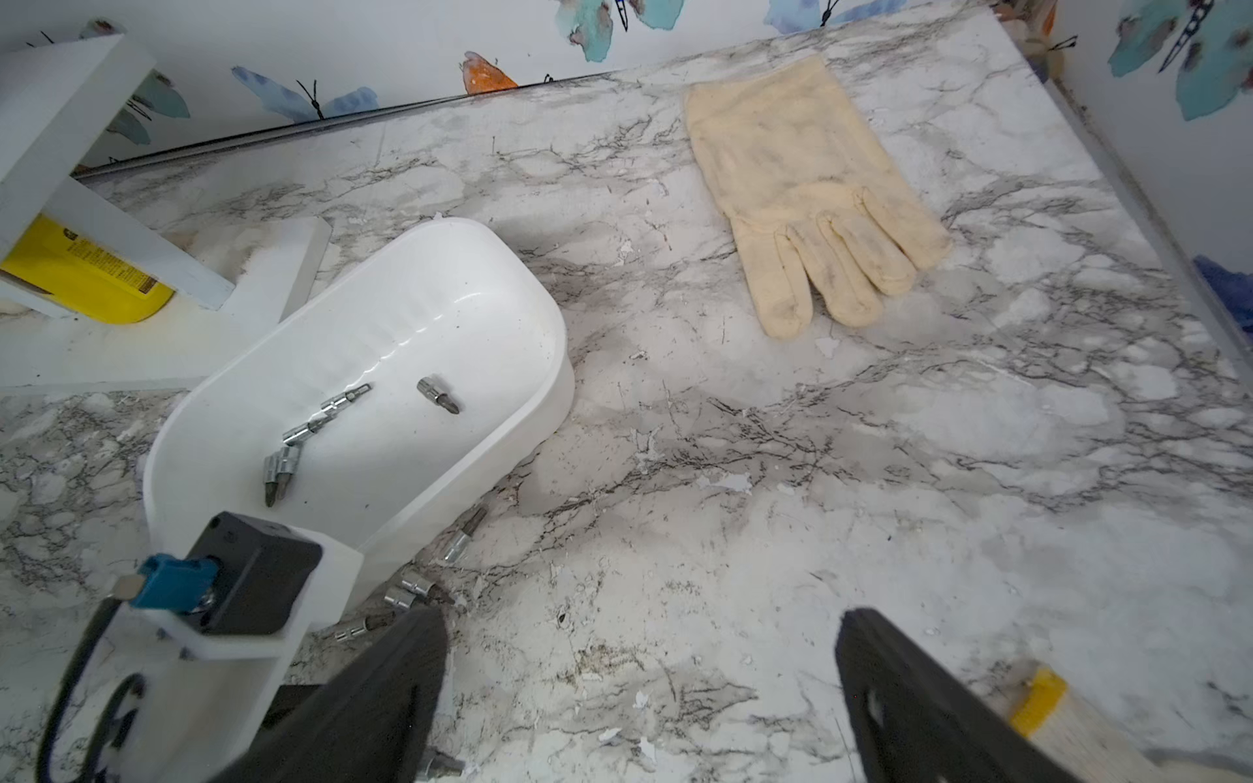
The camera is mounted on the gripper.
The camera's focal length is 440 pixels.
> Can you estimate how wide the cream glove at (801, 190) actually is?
12.8 cm or so.
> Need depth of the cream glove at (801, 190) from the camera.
Looks like 32.6 cm.
